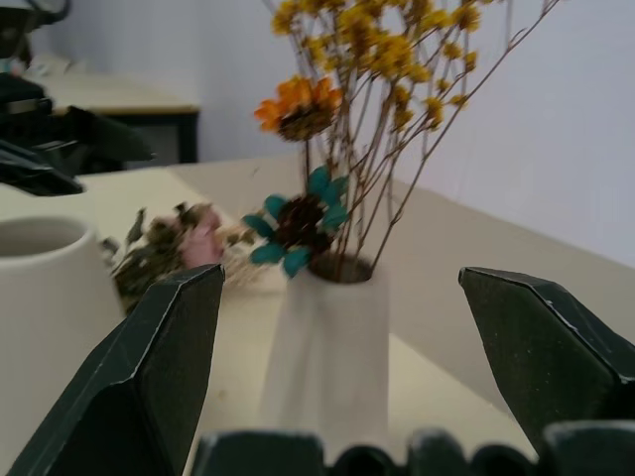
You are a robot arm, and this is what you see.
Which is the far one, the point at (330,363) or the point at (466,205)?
the point at (466,205)
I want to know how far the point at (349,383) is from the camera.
about 0.183 m
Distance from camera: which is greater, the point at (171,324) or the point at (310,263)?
the point at (310,263)
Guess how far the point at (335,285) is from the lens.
about 0.171 m
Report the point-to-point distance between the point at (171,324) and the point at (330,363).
about 0.122 m
